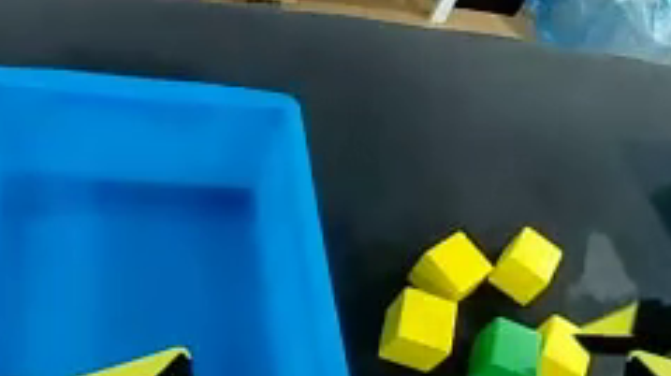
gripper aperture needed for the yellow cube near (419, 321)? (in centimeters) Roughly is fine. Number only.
4
